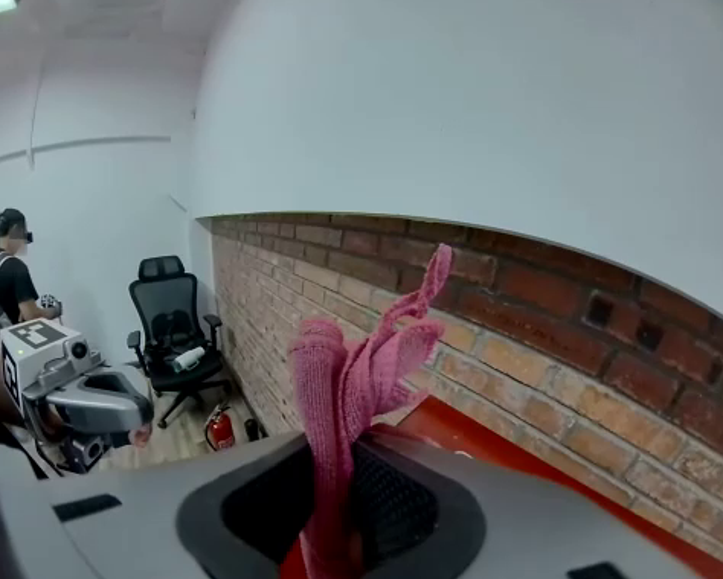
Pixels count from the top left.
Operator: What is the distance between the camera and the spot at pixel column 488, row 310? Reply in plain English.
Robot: Relative to the camera, the spot at pixel column 488, row 310 sits at a depth of 0.34 metres.
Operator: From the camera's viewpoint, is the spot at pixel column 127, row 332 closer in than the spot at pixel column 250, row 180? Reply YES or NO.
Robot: NO
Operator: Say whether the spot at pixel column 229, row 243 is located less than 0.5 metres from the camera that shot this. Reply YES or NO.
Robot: NO
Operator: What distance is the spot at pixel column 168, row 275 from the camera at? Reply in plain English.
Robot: The spot at pixel column 168, row 275 has a depth from the camera of 1.25 metres.
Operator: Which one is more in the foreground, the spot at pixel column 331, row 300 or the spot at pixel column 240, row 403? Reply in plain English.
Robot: From the camera's viewpoint, the closer of the spot at pixel column 331, row 300 and the spot at pixel column 240, row 403 is the spot at pixel column 331, row 300.
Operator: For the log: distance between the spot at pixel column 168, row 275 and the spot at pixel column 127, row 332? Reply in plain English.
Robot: The estimated distance from the spot at pixel column 127, row 332 to the spot at pixel column 168, row 275 is 0.86 metres.
